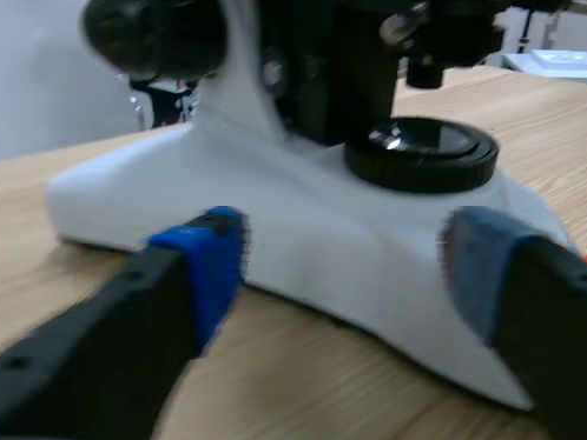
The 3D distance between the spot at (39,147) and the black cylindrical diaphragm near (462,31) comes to 127.3 centimeters.
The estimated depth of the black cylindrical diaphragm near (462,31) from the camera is 15.5 centimeters.
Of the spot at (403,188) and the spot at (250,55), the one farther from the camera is the spot at (250,55).
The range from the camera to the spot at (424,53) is 16.2 centimeters.
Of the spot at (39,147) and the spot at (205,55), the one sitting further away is the spot at (39,147).
